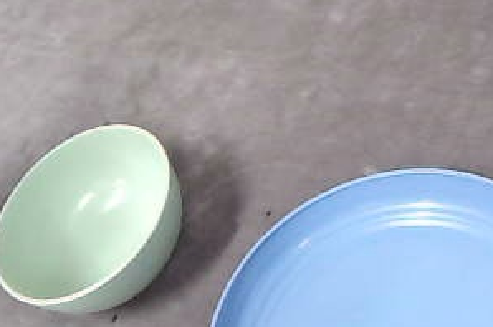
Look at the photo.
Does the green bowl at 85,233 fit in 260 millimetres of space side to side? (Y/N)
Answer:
Y
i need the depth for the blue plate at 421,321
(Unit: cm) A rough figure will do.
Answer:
38 centimetres
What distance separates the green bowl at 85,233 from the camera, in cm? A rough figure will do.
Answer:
54 centimetres
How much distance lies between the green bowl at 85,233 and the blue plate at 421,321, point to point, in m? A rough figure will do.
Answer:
0.26 metres
